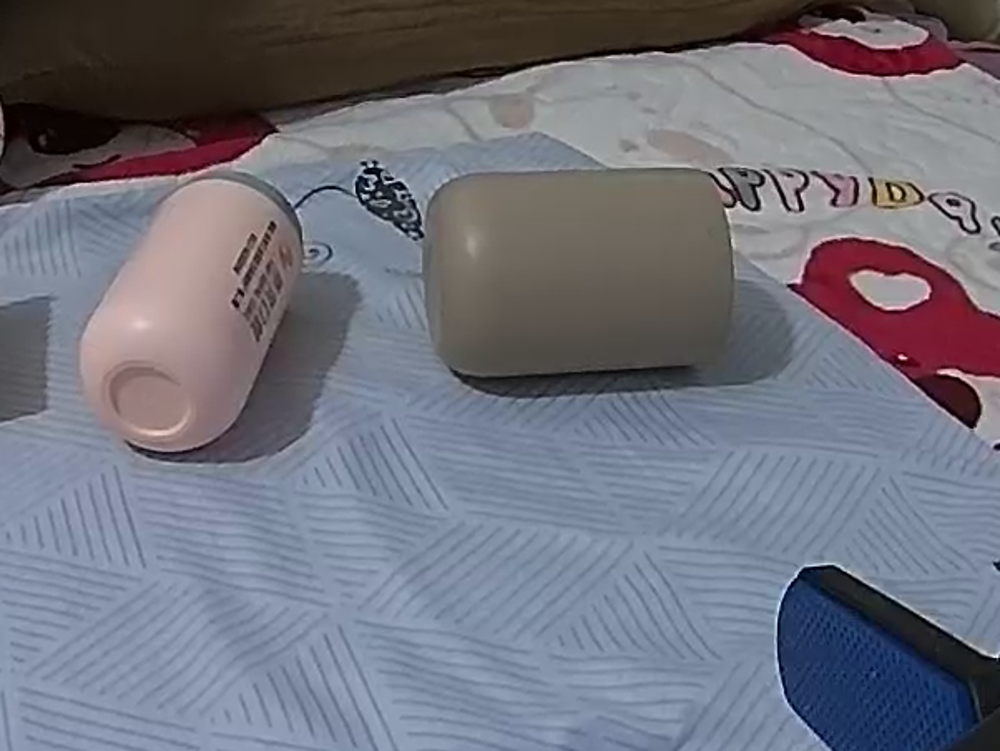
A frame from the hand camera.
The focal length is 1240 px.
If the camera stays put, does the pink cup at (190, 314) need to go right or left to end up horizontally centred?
right

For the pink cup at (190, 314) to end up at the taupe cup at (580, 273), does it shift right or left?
right

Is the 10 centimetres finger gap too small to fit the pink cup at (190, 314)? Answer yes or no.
No.

